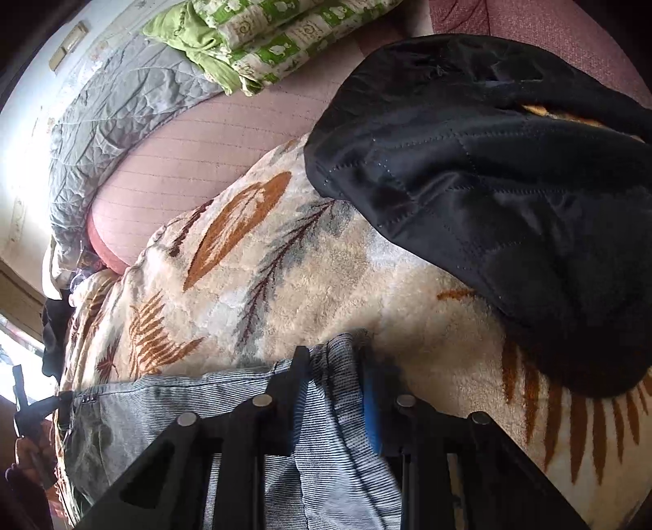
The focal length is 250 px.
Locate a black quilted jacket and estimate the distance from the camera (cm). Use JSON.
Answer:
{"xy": [509, 183], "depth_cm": 10.5}

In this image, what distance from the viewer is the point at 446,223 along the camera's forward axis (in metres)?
0.113

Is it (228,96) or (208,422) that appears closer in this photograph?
(208,422)

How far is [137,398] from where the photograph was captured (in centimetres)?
16.4

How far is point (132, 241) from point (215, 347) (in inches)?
16.38

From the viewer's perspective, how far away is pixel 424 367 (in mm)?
111

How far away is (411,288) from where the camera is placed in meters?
0.126

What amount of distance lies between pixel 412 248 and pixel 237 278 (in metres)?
0.149

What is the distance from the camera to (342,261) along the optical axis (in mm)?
164

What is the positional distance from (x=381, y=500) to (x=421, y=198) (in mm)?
151

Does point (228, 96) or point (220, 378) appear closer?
point (220, 378)

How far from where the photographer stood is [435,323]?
115mm

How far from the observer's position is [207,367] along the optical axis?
0.171 metres

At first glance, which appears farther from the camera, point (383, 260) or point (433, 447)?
point (383, 260)

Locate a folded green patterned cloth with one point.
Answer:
[265, 36]

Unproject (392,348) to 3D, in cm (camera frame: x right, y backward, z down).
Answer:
(3.1, -12.1, 3.0)

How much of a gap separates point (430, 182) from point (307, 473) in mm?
166

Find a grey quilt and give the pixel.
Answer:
[114,106]

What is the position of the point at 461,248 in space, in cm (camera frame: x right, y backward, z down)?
(6.2, -10.7, -1.9)

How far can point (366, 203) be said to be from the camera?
139 mm
